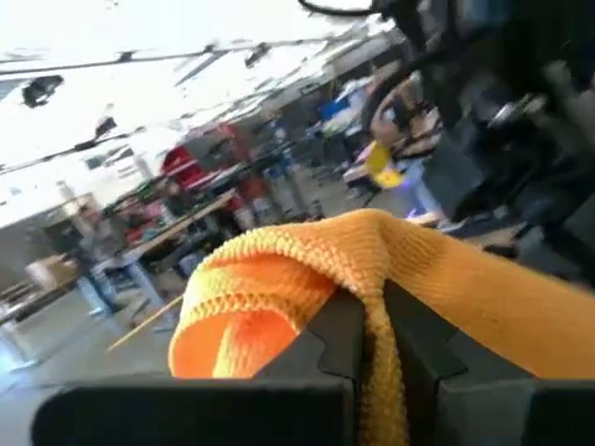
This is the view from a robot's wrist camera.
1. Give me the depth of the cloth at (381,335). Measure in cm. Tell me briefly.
7.8 cm from the camera.
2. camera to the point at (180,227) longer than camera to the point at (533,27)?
Yes
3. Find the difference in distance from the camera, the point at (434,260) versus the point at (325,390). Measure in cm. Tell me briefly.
About 7.6 cm.
